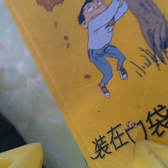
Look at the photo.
would 0.009 metres of forward travel leave the gripper short of the yellow book at <115, 94>
Write 1 for yes and 0 for no.
Answer:
1
How far sideways must you move the gripper to be aligned with the yellow book at <115, 94> in meters?
Answer:
0.018 right
